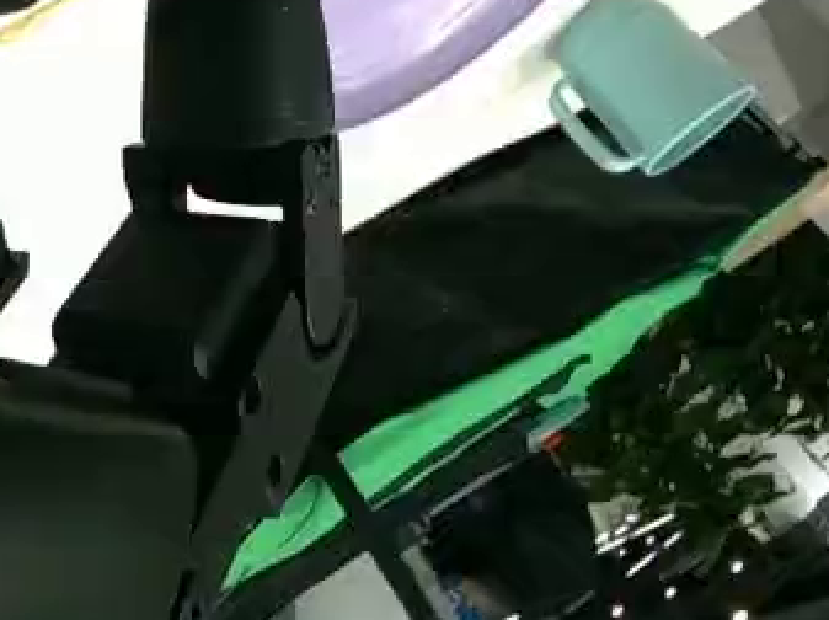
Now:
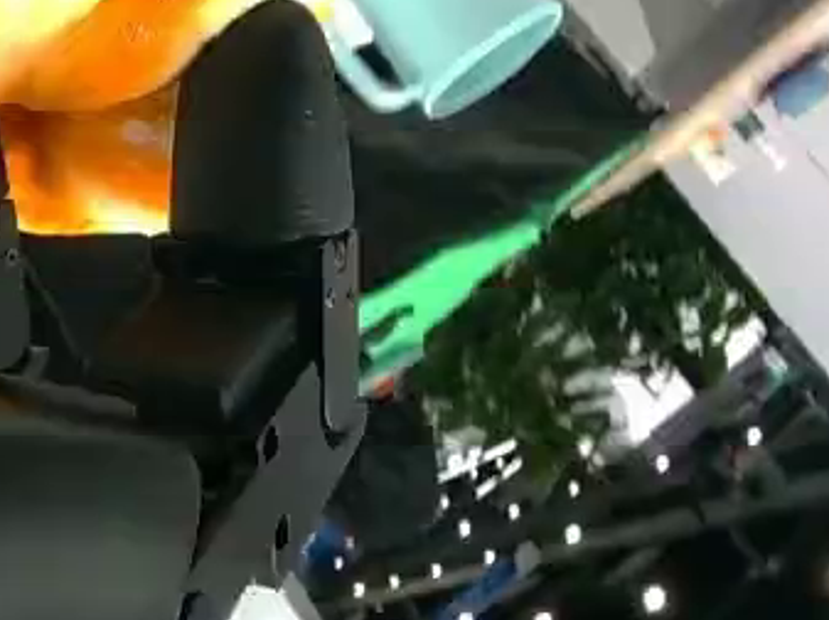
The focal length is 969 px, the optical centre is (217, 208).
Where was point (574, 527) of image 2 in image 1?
[740, 608]
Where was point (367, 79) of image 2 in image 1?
[599, 149]
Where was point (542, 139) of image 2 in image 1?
[707, 193]
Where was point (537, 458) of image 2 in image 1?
[697, 528]
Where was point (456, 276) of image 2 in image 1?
[628, 327]
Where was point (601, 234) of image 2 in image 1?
[751, 289]
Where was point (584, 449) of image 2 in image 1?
[745, 519]
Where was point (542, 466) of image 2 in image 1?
[702, 537]
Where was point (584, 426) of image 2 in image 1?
[745, 494]
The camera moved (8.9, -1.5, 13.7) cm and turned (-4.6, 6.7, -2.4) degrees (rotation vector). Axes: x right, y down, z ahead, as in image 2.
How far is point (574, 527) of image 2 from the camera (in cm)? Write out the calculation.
Same point in image 1: (740, 608)
Lens distortion: small
With the camera's turn undone = (740, 608) rotated by (4.6, -6.7, 2.4) degrees = (575, 519)
Parallax in y = 519 - 527 = -8 px, too small to triangulate
Depth ~ 417.4 cm
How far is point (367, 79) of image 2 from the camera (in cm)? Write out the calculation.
Same point in image 1: (599, 149)
Lens distortion: small
With the camera's turn undone = (599, 149) rotated by (4.6, -6.7, 2.4) degrees = (479, 87)
Parallax in x = 479 - 367 = 112 px
Pixels from centre = 479 - 217 = 262 px
Depth = (focal length * move right - pixels from centre * move ahead) / parallax = (969 * 8.9 - 262 * 13.7) / 112 = (8624.1 - 3589.4) / 112 = 5034.7 / 112 = 45.0 cm
